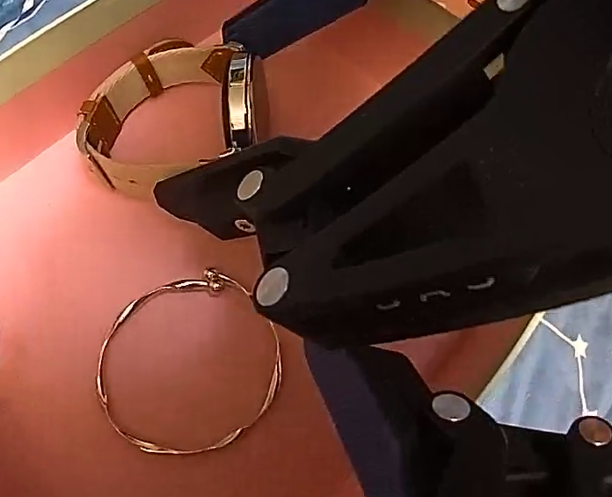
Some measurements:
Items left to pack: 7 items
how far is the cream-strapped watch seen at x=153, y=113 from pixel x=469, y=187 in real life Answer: Around 0.137 m
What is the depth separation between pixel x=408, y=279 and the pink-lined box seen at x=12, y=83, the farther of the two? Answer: Around 0.063 m
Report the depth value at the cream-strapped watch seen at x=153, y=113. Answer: Around 0.177 m
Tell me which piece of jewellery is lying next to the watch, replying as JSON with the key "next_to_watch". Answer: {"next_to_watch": "a thin twisted metal bangle"}
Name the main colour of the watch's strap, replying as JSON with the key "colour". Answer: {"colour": "cream"}
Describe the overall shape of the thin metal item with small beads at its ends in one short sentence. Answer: It is shaped like a round ring.
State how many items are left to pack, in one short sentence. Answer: There are 7 items left to pack.
